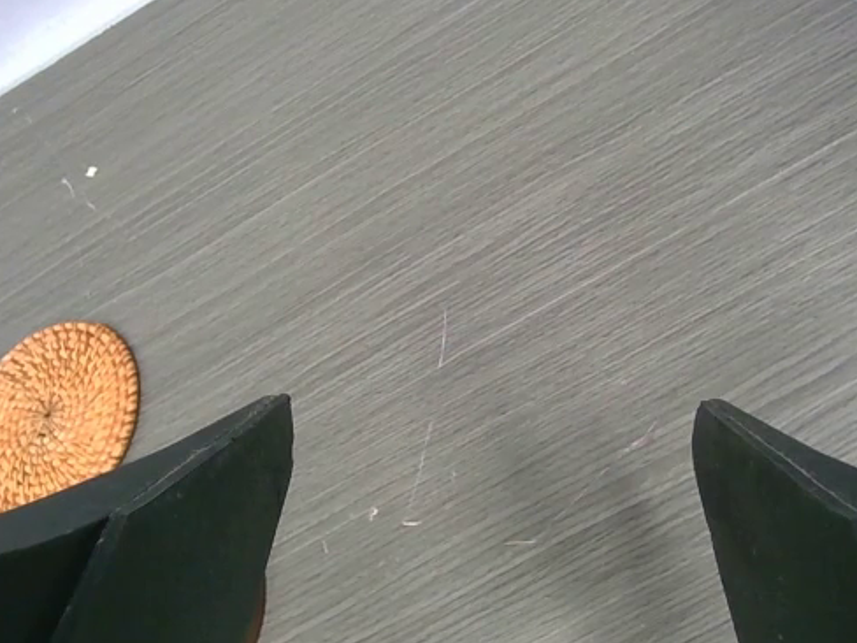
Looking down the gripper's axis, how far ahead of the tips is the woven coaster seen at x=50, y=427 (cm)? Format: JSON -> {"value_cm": 10.3}
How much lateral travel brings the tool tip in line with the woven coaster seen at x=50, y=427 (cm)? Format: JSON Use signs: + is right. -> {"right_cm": -22.7}
